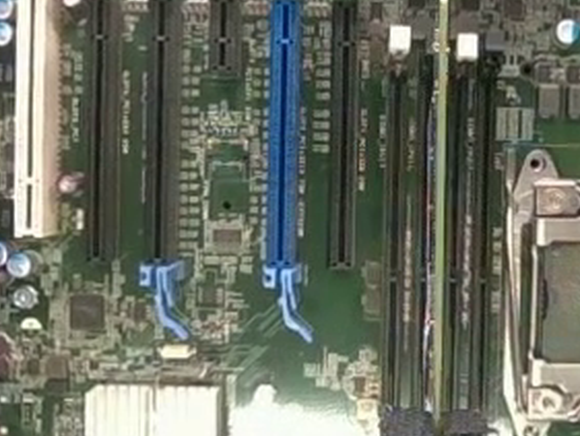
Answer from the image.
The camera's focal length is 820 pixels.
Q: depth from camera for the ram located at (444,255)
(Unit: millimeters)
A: Depth: 275 mm.
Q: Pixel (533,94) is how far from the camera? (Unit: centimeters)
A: The depth is 27.4 cm.
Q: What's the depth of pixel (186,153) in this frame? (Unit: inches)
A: The depth is 11.3 in.
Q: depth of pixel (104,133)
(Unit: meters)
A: Pixel (104,133) sits about 0.284 m away.
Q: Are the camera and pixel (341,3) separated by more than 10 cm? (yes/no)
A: yes
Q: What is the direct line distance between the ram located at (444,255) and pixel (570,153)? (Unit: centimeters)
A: I'd say 5.7 cm.
